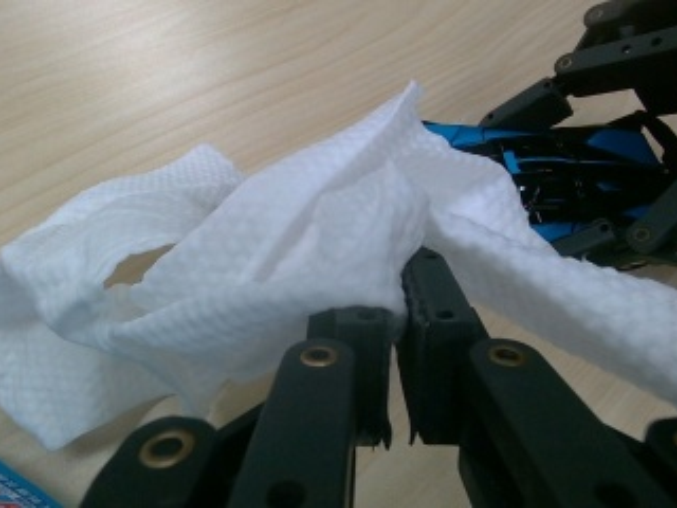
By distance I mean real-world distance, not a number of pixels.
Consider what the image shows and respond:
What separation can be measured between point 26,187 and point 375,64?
182 mm

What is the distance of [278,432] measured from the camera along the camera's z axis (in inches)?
2.18

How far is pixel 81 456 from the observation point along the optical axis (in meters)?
0.141

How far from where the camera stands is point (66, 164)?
202mm

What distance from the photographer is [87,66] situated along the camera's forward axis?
0.232 metres

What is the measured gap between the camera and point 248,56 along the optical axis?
9.79 inches

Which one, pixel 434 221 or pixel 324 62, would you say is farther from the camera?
pixel 324 62

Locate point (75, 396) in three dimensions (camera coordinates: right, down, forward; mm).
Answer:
(-82, 44, 142)

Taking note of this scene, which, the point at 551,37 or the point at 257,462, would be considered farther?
the point at 551,37

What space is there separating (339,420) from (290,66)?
0.747 ft

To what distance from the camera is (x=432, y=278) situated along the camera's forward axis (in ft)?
0.299

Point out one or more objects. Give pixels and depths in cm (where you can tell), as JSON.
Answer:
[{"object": "table", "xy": [104, 85], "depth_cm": 22.7}, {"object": "white wipe", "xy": [318, 255]}, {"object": "blue toy car", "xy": [551, 168], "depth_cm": 18.5}]

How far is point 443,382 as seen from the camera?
7.7 cm

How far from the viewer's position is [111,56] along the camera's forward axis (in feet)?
0.781

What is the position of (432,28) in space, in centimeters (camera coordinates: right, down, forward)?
(5.7, -13.7, 27.8)

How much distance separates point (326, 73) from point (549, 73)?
5.22 inches

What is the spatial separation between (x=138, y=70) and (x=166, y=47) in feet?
0.074

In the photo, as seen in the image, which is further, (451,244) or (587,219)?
(587,219)
